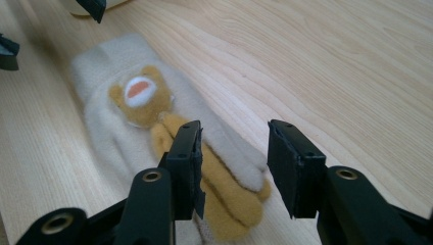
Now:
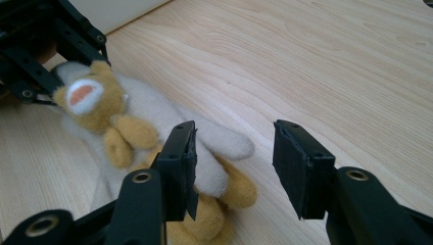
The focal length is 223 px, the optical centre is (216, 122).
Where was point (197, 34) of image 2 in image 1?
[212, 18]
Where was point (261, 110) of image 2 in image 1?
[277, 109]
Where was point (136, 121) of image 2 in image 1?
moved
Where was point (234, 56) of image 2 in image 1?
[251, 48]
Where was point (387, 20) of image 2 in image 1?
[407, 27]
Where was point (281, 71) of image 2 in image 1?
[298, 70]
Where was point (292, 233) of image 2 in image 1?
[302, 236]
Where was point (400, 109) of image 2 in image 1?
[413, 122]
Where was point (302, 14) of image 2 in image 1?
[322, 11]
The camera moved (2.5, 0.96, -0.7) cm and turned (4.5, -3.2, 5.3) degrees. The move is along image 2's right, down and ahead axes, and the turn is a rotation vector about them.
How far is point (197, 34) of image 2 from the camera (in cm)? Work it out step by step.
Match in image 1: (212, 18)
Lens distortion: small
Without the rotation = (212, 18) rotated by (-4.5, 3.2, -5.3) degrees = (216, 39)
Parallax in x = 216 - 197 = 19 px
Pixels from centre = 216 - 216 = 0 px
Depth = (focal length * move right - pixels from centre * move ahead) / parallax = (223 * 2.5 - 0 * (-0.7)) / 19 = (557.5 - 0) / 19 = 557.5 / 19 = 29.3 cm
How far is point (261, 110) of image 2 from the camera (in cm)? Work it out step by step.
Match in image 1: (277, 109)
Lens distortion: small
Without the rotation = (277, 109) rotated by (-4.5, 3.2, -5.3) degrees = (290, 120)
Parallax in x = 290 - 261 = 29 px
Pixels from centre = 290 - 216 = 74 px
Depth = (focal length * move right - pixels from centre * move ahead) / parallax = (223 * 2.5 - 74 * (-0.7)) / 29 = (557.5 - (-51.8)) / 29 = 609.3 / 29 = 21.0 cm
